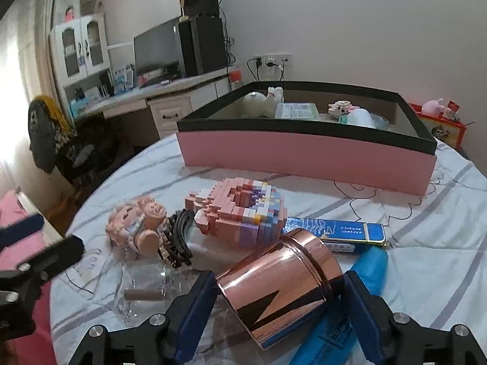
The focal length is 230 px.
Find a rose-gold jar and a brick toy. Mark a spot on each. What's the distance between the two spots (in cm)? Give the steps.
Rose-gold jar: pixel (278, 287), depth ≈ 9.3 cm
Brick toy: pixel (245, 212), depth ≈ 11.8 cm
Gap across the image ≈ 3.6 cm
Depth gap = 11.8 - 9.3 = 2.5 cm
Straight-line distance = sqrt(gap across the image^2 + depth gap^2) = sqrt(3.6^2 + 2.5^2) = 4.4 cm
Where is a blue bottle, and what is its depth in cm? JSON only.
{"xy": [321, 356], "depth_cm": 9.4}
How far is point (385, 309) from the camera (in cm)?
7.7
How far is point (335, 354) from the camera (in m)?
0.09
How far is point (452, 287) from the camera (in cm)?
11.7
